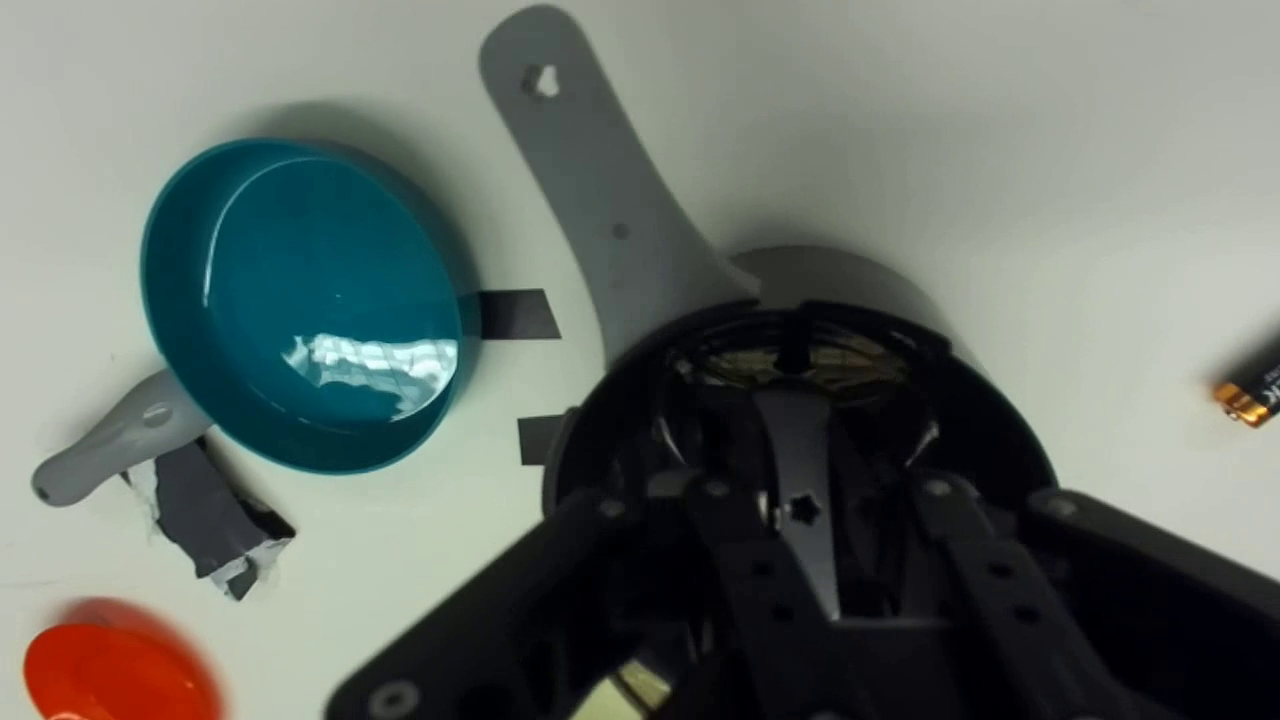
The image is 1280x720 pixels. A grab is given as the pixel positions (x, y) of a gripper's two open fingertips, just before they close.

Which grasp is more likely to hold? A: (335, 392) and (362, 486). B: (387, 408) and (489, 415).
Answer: A

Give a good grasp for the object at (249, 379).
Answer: [[382, 396], [426, 467]]

